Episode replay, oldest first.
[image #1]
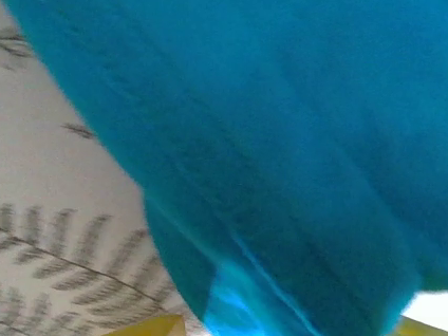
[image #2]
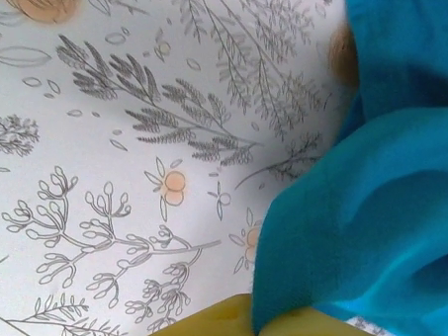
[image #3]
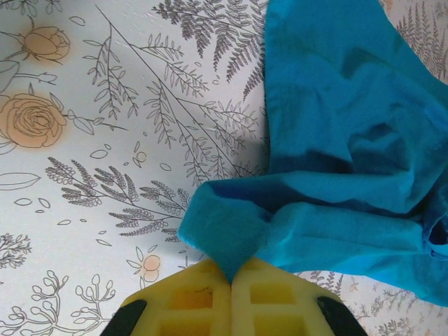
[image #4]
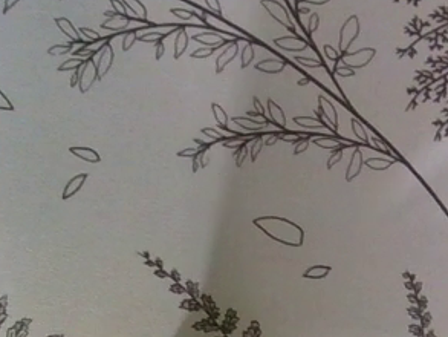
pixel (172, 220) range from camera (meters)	0.097
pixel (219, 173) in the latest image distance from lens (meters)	0.097
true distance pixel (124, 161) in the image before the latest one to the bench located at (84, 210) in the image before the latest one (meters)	0.035
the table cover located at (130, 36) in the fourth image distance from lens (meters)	0.094
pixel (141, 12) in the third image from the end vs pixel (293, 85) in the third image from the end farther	pixel (293, 85) in the third image from the end
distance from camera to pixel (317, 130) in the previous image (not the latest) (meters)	0.227
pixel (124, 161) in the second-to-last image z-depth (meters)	0.159
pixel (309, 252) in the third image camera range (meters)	0.207
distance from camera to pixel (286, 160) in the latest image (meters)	0.098
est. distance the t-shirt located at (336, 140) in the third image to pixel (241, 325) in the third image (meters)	0.212
